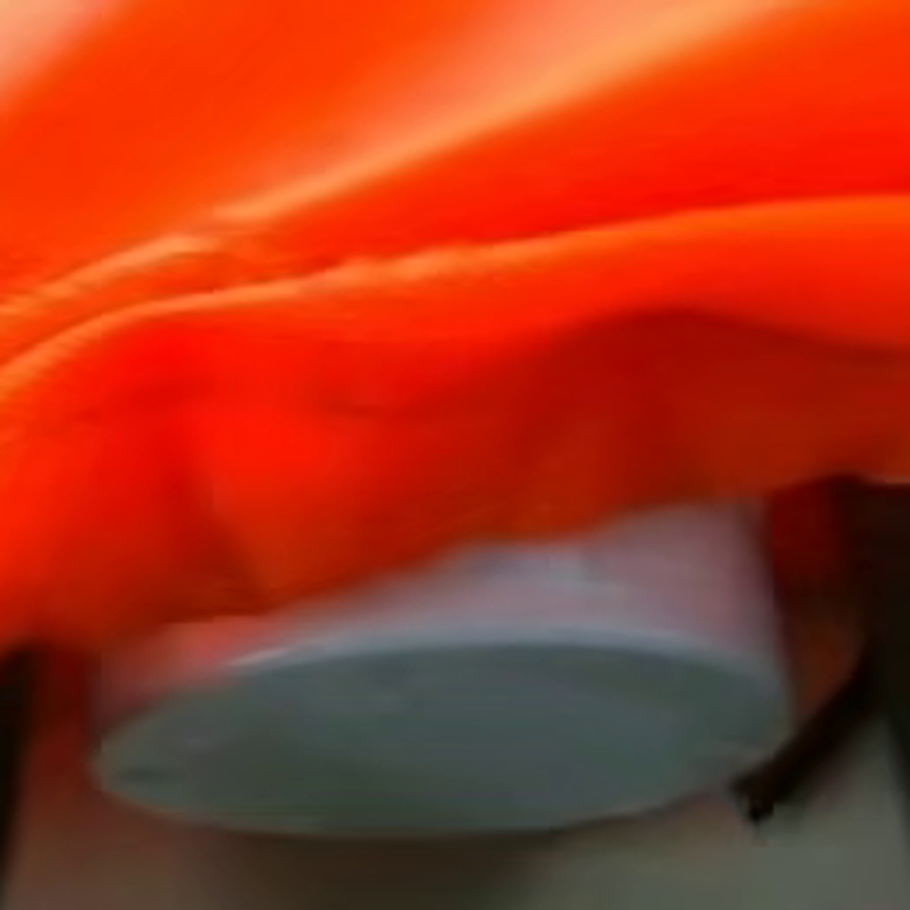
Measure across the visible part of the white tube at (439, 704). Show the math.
Physical size ≈ 4.2 cm
Edge pixels: (92, 772), (782, 637)
Size in pixels = √((782 - 92)² + (772 - 637)²) = 703 px
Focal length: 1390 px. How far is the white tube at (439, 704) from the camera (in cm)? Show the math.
Depth = focal length × physical size / size in pixels = 1390 × 4.2 / 703 = 8.3 cm
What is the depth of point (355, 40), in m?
0.076
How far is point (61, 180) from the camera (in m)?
0.075
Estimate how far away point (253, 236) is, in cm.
6.5
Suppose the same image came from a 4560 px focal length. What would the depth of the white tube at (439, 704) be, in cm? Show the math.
Depth = focal length × physical size / size in pixels = 4560 × 4.2 / 703 = 27.2 cm
